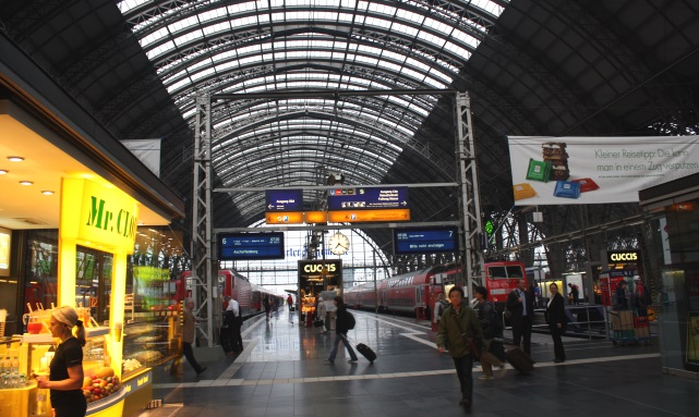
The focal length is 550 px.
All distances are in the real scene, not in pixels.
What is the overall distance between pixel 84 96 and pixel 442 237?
2003 cm

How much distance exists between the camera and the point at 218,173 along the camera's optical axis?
50.9 m

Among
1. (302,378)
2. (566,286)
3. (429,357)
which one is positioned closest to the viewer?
(302,378)

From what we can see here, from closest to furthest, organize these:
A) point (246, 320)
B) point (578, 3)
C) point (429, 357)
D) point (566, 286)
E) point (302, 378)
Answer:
point (302, 378) → point (429, 357) → point (578, 3) → point (566, 286) → point (246, 320)

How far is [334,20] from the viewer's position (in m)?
29.7

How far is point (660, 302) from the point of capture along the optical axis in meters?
9.52

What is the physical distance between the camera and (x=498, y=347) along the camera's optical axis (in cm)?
1023

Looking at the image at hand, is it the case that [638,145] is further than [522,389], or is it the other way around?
[638,145]

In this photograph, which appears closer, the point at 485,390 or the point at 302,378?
the point at 485,390

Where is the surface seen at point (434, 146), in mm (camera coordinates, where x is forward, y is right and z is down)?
(42562, 6603, -4825)

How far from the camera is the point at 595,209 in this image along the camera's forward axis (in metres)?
30.0

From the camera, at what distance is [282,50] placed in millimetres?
32938

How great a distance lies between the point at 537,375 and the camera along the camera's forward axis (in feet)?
32.7

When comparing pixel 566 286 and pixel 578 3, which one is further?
pixel 566 286

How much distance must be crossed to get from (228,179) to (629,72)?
39.6 m

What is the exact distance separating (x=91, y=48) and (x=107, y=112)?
476 cm

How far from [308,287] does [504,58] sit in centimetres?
1647

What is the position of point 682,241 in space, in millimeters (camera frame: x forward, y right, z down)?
(9078, 5507, 542)

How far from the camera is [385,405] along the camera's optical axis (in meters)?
7.91

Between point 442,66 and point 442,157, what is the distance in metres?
12.3

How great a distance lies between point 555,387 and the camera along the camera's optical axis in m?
8.73

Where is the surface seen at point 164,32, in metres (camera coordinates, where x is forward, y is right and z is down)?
(27.58, -9.33, -8.89)

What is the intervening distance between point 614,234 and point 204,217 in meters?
40.3
